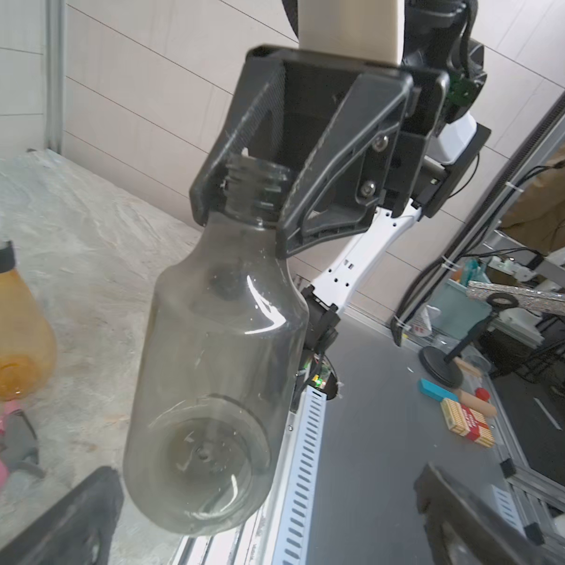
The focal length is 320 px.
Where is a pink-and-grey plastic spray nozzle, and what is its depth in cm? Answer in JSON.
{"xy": [9, 432], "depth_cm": 33.6}
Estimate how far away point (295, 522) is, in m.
0.388
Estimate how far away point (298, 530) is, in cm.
38.3
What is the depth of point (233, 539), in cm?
34.9
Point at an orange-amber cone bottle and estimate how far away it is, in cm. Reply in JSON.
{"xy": [6, 336], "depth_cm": 33.3}
